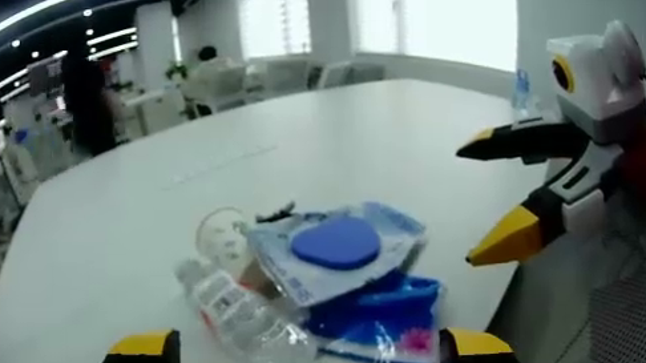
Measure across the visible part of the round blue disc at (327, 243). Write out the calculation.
Real size ≈ 9.6 cm
Opposite edges: (291, 243), (379, 243)
Size in the image = 379 − 291 = 88 px
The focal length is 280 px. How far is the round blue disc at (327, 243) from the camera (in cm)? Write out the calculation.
Depth = focal length × real size ÷ size in the image = 280 × 9.6 ÷ 88 = 30.5 cm
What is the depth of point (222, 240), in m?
0.28
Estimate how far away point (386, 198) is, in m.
0.44
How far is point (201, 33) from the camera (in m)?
4.68
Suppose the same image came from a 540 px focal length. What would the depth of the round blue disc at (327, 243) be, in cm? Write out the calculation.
Depth = focal length × real size ÷ size in the image = 540 × 9.6 ÷ 88 = 58.9 cm
